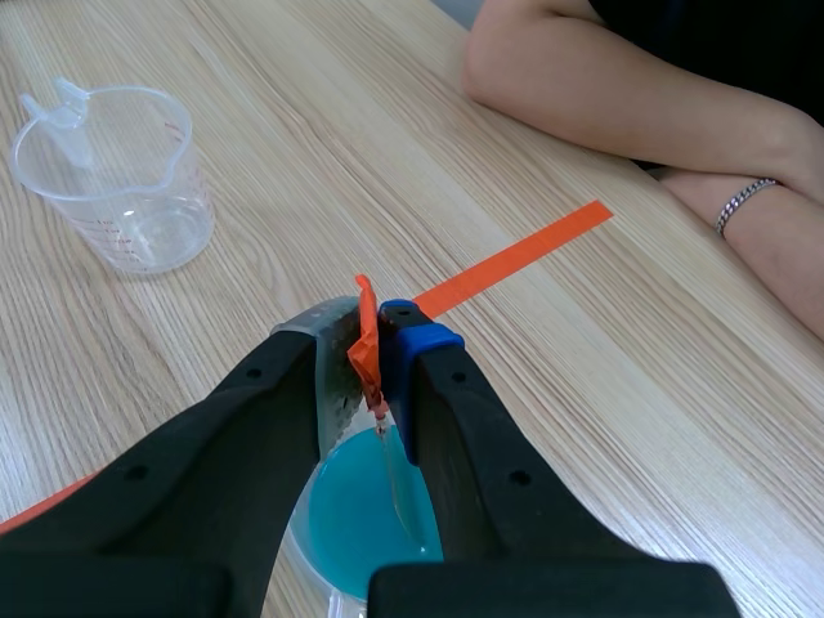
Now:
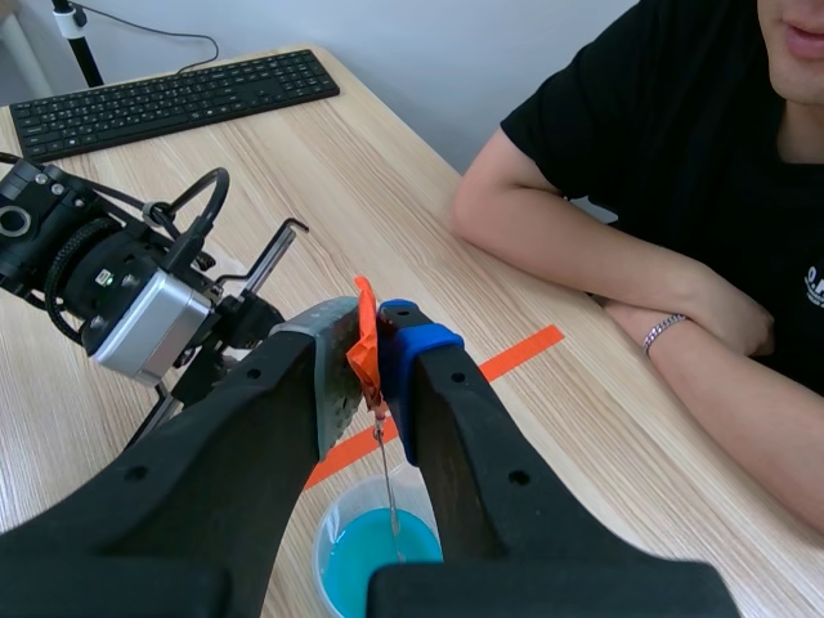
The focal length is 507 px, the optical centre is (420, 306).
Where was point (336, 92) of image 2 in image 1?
out of view
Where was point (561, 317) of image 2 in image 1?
[609, 192]
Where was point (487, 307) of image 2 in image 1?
[512, 179]
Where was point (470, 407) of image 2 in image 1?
on the gripper
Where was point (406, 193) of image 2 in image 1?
[402, 52]
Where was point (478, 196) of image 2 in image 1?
[498, 33]
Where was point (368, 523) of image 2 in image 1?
[363, 447]
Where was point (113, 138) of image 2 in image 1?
out of view
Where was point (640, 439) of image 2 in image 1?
[722, 337]
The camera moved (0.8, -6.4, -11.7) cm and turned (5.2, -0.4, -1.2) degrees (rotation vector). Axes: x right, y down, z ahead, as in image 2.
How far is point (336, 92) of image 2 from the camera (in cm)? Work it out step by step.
Match in image 1: out of view, so can't triangulate
Depth ≈ 75.1 cm
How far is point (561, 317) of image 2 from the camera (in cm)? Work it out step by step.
Match in image 1: (609, 192)
Lens distortion: small
Without the rotation = (609, 192) rotated by (-5.2, 0.4, 1.2) degrees = (612, 243)
Parallax in y = 243 − 317 = -74 px
Pixels from centre = 243 − 306 = -63 px
Depth = (focal length × move down − pixels from centre × move ahead) / parallax = (507 × (-6.4) − (-63) × (-11.7)) / (-74) = (-3244.8 − 737.1) / (-74) = -3981.9 / (-74) = 53.8 cm
